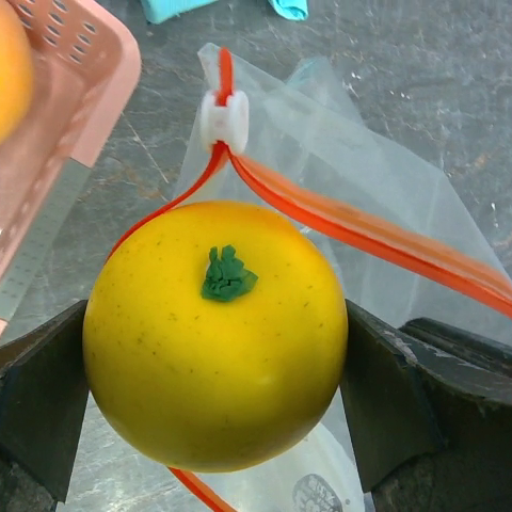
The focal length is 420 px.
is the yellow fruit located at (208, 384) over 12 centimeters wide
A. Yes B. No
B

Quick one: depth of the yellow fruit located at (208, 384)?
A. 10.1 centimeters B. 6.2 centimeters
A

